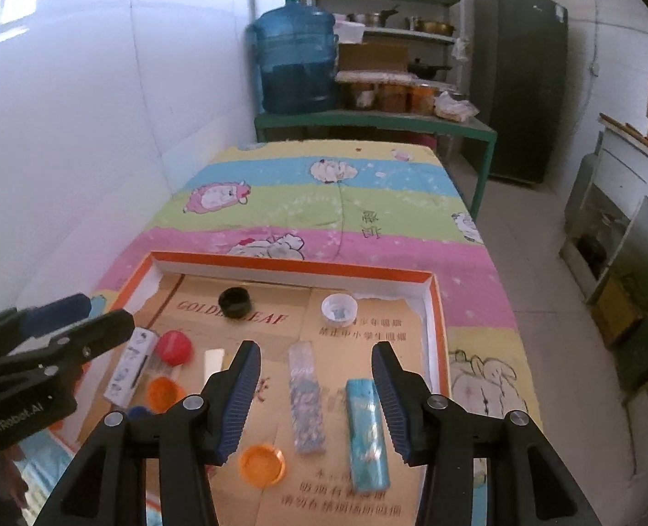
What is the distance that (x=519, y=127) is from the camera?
139.4cm

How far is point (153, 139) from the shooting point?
392 mm

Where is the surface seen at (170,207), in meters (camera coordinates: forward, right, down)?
(0.424, -0.260, -0.096)

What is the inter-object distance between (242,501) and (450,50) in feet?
7.49

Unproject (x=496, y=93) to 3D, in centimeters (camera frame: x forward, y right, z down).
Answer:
(129.5, 108.2, -107.3)

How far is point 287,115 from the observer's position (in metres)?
0.83

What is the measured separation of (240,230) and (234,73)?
0.60 meters

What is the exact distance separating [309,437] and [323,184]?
374 mm

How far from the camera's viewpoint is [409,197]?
1.335 ft

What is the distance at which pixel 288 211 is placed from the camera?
0.38 meters

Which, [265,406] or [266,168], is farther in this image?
[266,168]

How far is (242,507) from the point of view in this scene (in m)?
0.13

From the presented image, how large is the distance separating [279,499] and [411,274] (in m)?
0.21

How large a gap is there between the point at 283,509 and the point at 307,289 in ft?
0.64

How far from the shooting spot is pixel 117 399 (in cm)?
16.5

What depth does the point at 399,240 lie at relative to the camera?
0.33 m

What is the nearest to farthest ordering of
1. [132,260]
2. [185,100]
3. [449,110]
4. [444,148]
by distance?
[132,260] → [185,100] → [449,110] → [444,148]

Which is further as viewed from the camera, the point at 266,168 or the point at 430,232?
the point at 266,168

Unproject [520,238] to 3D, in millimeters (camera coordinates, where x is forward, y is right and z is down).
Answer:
(1190, 1005, -133)

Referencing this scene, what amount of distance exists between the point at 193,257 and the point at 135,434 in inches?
9.23

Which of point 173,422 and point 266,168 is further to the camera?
point 266,168

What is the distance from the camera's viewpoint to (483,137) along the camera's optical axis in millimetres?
758

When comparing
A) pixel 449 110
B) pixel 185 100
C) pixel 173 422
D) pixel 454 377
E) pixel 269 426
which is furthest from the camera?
pixel 449 110
